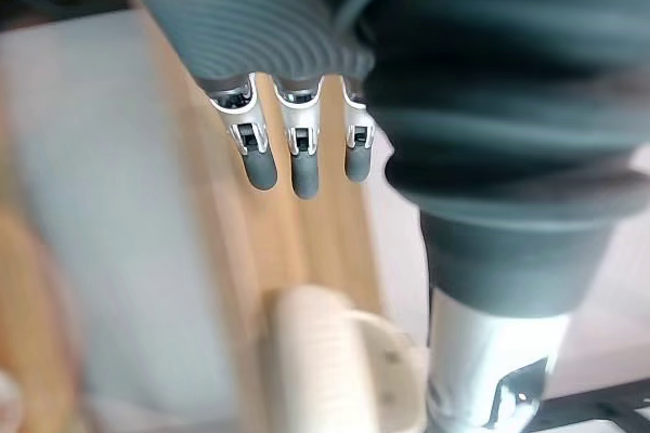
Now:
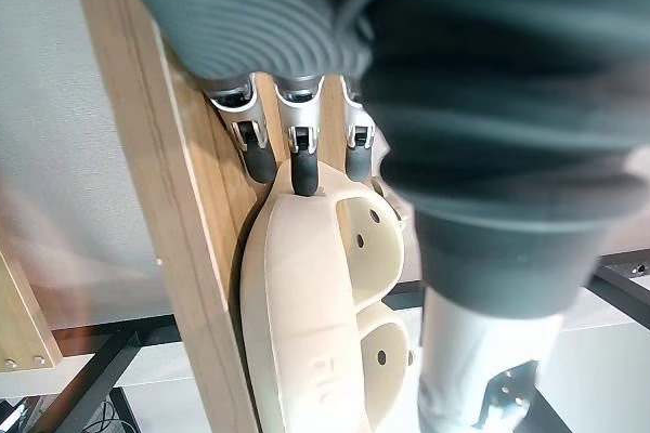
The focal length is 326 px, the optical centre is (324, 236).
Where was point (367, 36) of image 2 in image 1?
on the gripper
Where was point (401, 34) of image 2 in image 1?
on the gripper
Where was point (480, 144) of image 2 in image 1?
on the gripper
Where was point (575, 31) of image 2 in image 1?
on the gripper
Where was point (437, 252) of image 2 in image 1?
on the gripper
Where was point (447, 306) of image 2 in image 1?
on the gripper
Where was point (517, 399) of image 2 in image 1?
on the gripper
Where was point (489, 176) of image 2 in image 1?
on the gripper
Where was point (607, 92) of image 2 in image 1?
on the gripper
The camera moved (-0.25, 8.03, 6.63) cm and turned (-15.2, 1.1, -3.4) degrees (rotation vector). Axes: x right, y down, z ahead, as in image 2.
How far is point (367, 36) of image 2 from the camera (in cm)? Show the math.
Same point in image 1: it moves with the camera, so can't triangulate
Depth ~ 4.5 cm
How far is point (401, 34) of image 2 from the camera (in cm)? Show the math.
Same point in image 1: it moves with the camera, so can't triangulate
Depth ~ 4.2 cm
